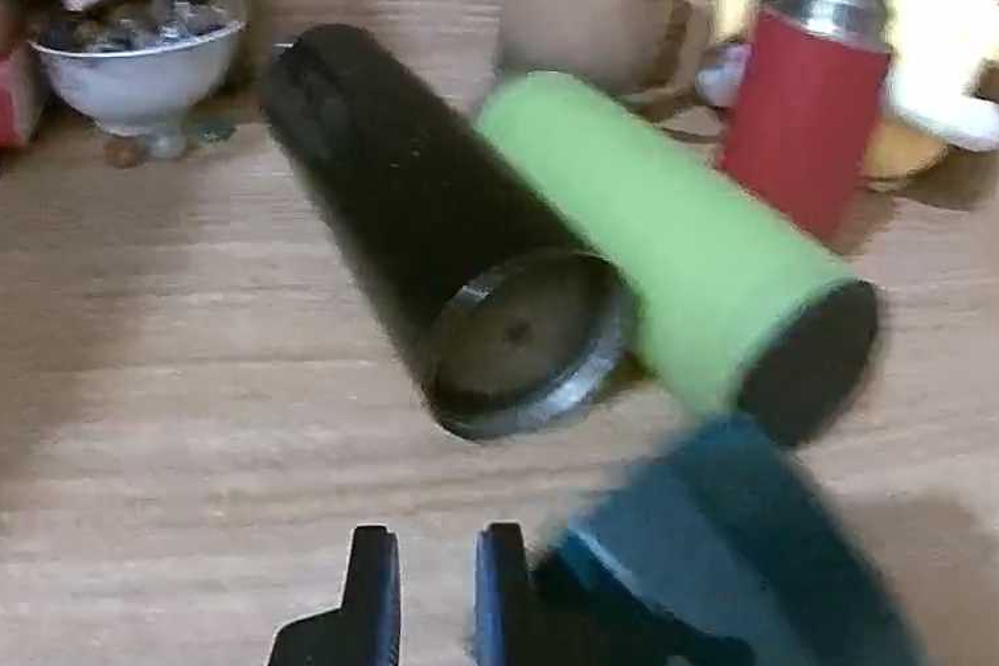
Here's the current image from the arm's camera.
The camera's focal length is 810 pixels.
**Sweeping the black tumbler near <504, 312> farther from the red flask: fingers go on which side of the black tumbler near <504, 312>, left or right, in the camera view?**
Right

**If someone who confuses left with right were asked to point at the object on the left here, which would they point at, the red flask or the cup?**
The red flask

**If you cropped inward from the right edge of this photo, which would be cut off first, the green tumbler near <753, 319> or the black tumbler near <504, 312>?**
The green tumbler

